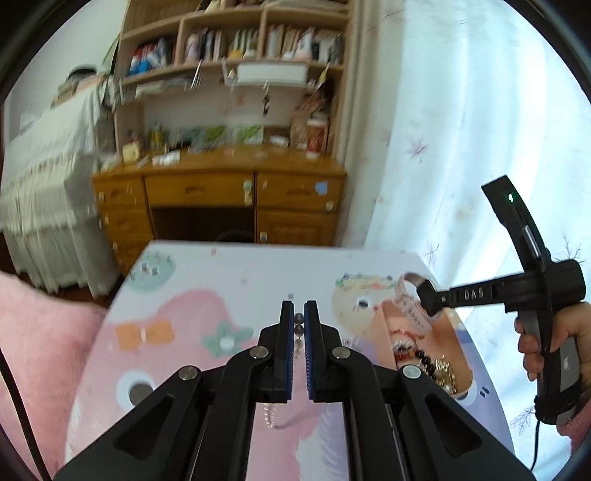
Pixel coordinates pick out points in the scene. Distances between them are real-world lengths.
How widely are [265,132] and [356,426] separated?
4.480 ft

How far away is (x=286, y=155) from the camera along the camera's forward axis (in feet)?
3.185

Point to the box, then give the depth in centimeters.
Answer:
(453, 335), 27.5 centimeters

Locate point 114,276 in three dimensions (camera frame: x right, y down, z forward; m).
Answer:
(-1.096, 0.153, 1.065)

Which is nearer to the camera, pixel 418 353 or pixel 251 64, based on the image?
pixel 418 353

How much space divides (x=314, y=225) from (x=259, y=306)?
0.634 m

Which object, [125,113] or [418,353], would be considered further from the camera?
[125,113]

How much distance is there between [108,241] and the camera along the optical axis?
0.981 m

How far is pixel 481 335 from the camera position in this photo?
0.287 metres

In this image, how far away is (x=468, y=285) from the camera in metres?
0.135

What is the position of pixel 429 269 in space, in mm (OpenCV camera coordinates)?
(327, 43, 478)

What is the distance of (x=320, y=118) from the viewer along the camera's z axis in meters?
1.066

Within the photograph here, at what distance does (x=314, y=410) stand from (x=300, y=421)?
24mm

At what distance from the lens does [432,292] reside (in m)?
0.212

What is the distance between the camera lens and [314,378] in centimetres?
6.6

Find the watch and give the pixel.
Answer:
(408,302)

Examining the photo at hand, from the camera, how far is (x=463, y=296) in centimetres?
13.7

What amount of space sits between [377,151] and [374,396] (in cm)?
64.9

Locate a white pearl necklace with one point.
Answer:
(298, 329)

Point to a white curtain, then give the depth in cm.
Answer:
(462,148), 31.3 cm

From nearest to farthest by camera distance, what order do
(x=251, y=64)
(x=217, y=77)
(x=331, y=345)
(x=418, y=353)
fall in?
(x=331, y=345) → (x=418, y=353) → (x=251, y=64) → (x=217, y=77)
